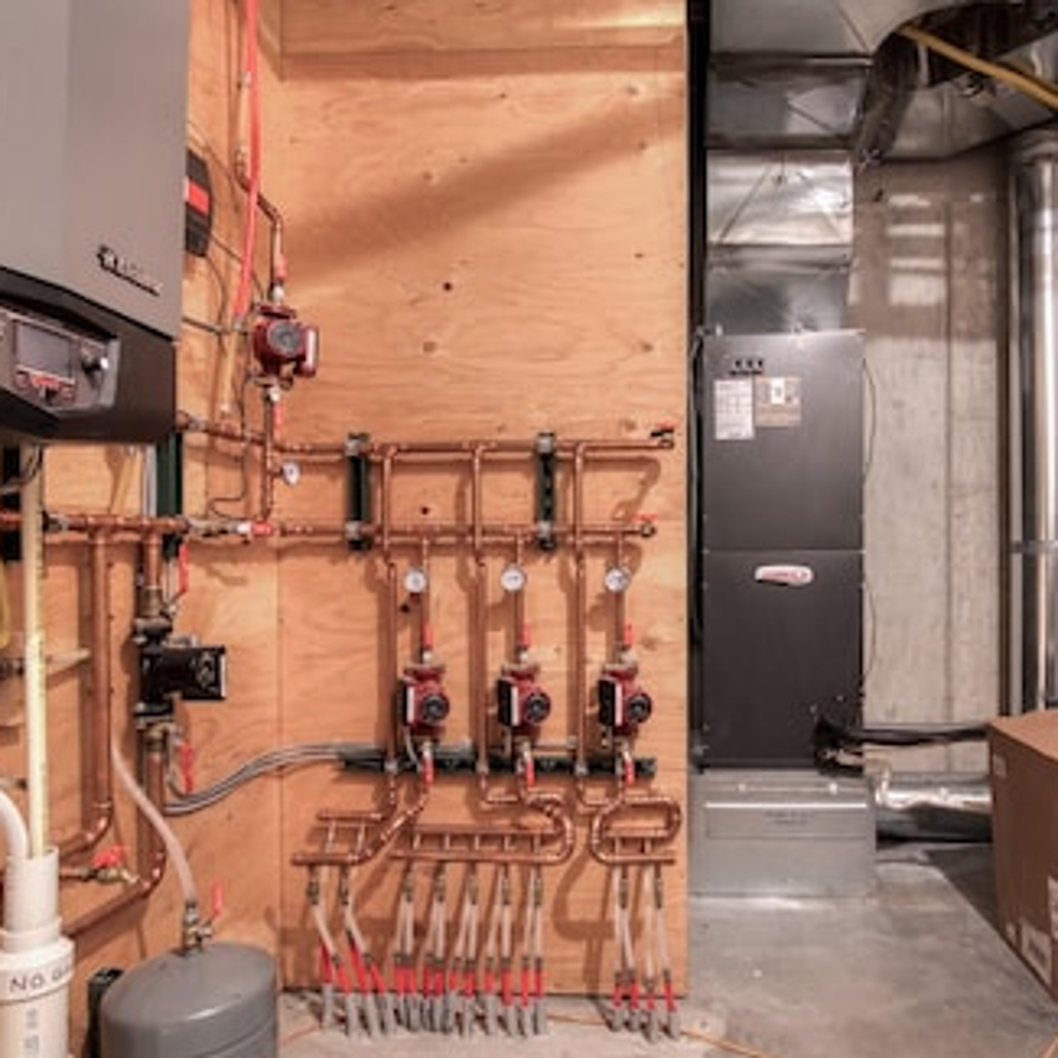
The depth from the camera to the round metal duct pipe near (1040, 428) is 2.572 m.
